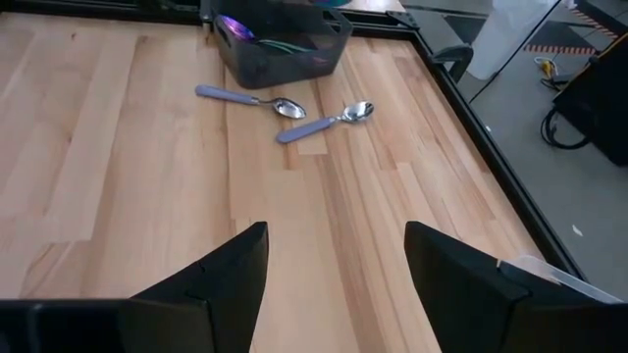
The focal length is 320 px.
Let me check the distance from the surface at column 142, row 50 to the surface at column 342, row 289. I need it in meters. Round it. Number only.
0.47

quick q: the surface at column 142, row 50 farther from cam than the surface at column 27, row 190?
Yep

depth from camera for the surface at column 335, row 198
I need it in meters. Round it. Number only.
0.41

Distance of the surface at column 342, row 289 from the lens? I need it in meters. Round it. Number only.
0.34

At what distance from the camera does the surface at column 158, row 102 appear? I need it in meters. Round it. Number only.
0.45

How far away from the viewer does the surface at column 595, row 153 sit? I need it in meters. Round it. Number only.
2.06

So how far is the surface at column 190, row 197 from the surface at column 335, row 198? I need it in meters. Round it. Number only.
0.17

